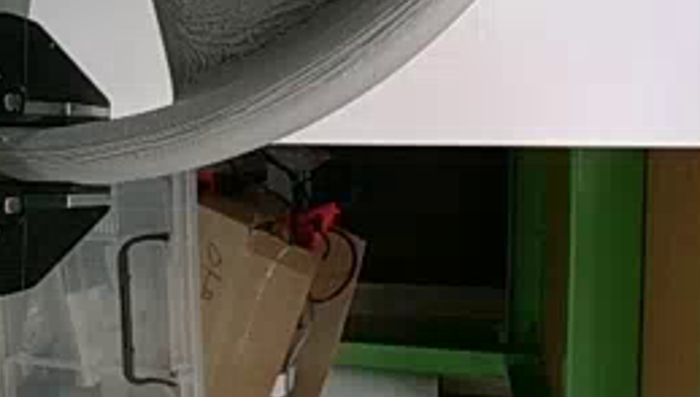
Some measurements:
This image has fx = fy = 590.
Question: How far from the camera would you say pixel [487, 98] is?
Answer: 0.374m

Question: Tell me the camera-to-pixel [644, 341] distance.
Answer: 0.493m

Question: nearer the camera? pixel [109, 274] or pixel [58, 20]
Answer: pixel [58, 20]

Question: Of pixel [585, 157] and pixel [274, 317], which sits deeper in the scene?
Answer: pixel [274, 317]

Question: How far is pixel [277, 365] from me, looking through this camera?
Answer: 0.750m

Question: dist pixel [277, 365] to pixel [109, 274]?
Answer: 0.240m

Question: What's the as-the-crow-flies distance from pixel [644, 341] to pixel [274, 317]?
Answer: 0.426m

